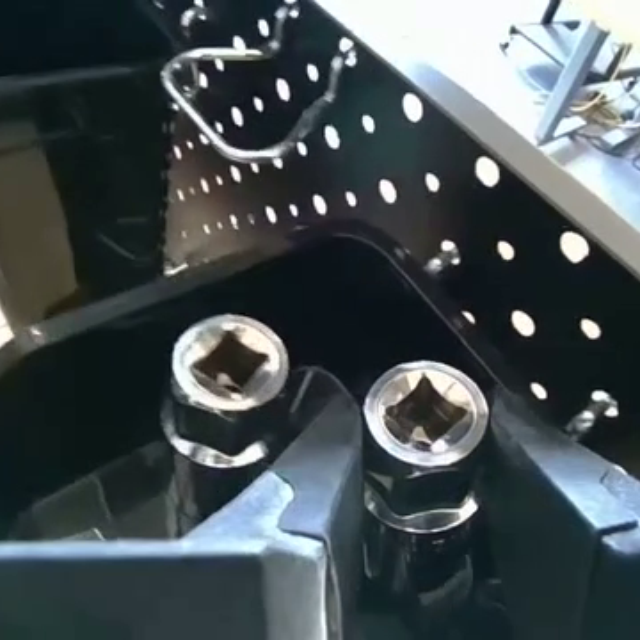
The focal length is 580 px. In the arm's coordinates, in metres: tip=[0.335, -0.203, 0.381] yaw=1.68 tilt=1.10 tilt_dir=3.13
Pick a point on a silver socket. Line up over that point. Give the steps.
Silver socket: pixel (425, 427)
Where the gripper would land: (425, 420)
Error right in the image ≈ -0.004 m
Error up in the image ≈ -0.008 m
Image right, in the arm's axes = (cos(yaw), sin(yaw)) = (cos(1.68), sin(1.68)) = (-0.109, 0.994)
Image up, in the arm's axes = (-sin(yaw), cos(yaw)) = (-0.994, -0.109)
Move = error right · image right + error up · image up = -0.004 · (-0.109, 0.994) + (-0.008) · (-0.994, -0.109) = (0.008, -0.003) m
Goal = tip + move = (0.335, -0.203) + (0.008, -0.003) = (0.343, -0.206) m
Length of the move = √(0.008² + (-0.003)²) = 0.009 m
Lined up already (within 0.02 m)? 0.009 < 0.02, so yes
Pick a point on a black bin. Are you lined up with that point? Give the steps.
Black bin: pixel (22, 409)
Where the gripper would land: (425, 420)
Error right in the image ≈ -0.077 m
Error up in the image ≈ 0.004 m
Image right, in the arm's axes = (cos(yaw), sin(yaw)) = (cos(1.68), sin(1.68)) = (-0.109, 0.994)
Image up, in the arm's axes = (-sin(yaw), cos(yaw)) = (-0.994, -0.109)
Move = error right · image right + error up · image up = -0.077 · (-0.109, 0.994) + 0.004 · (-0.994, -0.109) = (0.004, -0.077) m
Goal = tip + move = (0.335, -0.203) + (0.004, -0.077) = (0.339, -0.280) m
Length of the move = √(0.004² + (-0.077)²) = 0.077 m
Lined up (within 0.02 m)? 0.077 ≥ 0.02, so no
